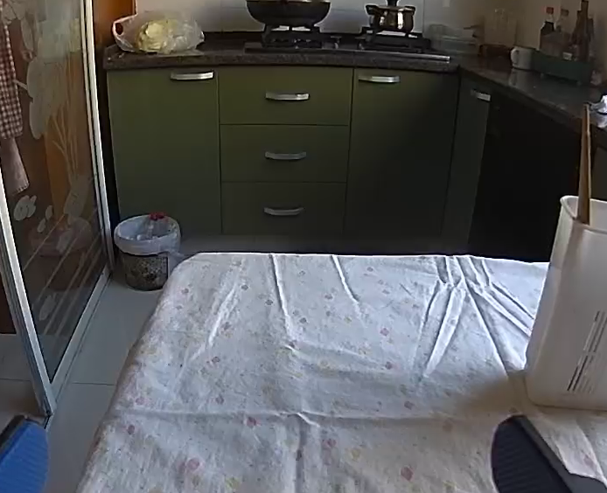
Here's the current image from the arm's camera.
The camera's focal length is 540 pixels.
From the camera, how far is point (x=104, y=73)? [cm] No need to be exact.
175 centimetres from the camera.
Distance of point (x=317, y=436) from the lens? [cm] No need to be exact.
36 centimetres.
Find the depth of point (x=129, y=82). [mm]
It's roughly 1763 millimetres from the lens.
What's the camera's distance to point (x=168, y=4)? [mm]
The depth is 2149 millimetres.
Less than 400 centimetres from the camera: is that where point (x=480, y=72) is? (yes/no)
Yes
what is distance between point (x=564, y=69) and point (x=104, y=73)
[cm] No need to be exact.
Roughly 168 centimetres.
